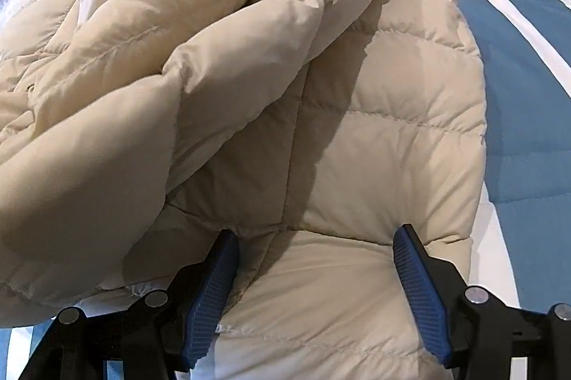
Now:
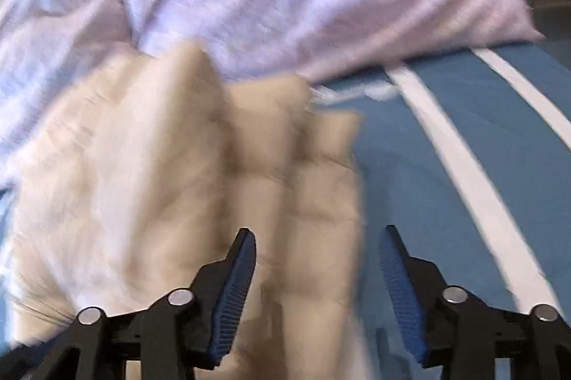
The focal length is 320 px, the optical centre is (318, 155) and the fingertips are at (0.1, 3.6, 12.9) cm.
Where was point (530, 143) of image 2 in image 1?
out of view
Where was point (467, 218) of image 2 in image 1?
[567, 104]
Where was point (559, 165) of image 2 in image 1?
out of view
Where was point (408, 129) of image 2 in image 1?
[496, 26]
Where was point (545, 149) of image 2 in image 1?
out of view
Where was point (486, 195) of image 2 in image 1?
out of view
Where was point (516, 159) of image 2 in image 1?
out of view
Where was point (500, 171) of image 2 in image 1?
out of view
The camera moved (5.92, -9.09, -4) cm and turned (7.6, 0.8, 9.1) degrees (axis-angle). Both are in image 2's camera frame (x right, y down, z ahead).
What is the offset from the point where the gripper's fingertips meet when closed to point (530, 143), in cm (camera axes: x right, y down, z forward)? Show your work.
Match in image 1: out of view, so can't triangulate
Depth by eye ≈ 26.3 cm
Right of the camera ≈ 20.7 cm
Down from the camera ≈ -1.2 cm
From the fingertips = (right, down, depth) - fingertips = (20.7, -1.2, 26.3) - (0.1, 3.6, 12.9) = (20.6, -4.8, 13.4) cm
Between the fingers? no
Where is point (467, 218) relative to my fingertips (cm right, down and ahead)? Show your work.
Match in image 1: (567, 104)
Lens distortion: too large to triangulate
Depth by eye ≈ 23.0 cm
Right of the camera ≈ 11.8 cm
Down from the camera ≈ 5.0 cm
From the fingertips = (right, down, depth) - fingertips = (11.8, 5.0, 23.0) - (0.1, 3.6, 12.9) = (11.7, 1.4, 10.1) cm
Between the fingers? no
